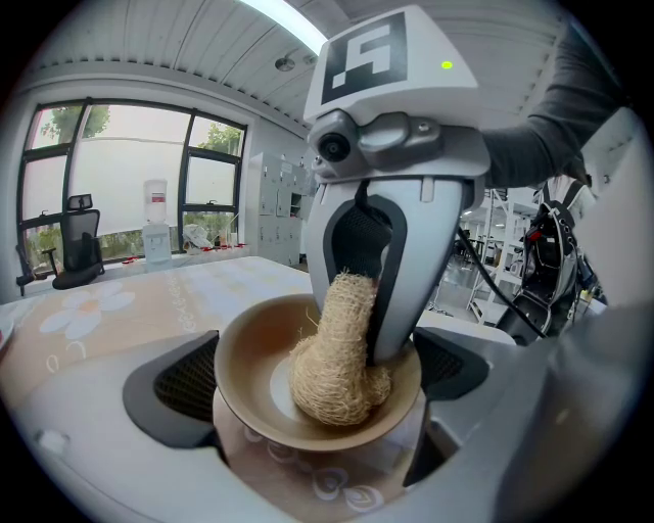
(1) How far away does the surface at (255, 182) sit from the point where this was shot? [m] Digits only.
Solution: 1.97
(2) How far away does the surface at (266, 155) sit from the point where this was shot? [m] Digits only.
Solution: 1.87
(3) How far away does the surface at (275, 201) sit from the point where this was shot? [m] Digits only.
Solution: 2.18
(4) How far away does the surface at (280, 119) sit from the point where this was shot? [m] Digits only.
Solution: 2.14
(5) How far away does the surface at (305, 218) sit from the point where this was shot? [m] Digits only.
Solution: 2.71
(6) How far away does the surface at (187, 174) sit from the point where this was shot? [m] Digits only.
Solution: 1.62
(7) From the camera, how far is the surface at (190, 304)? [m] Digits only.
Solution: 0.17
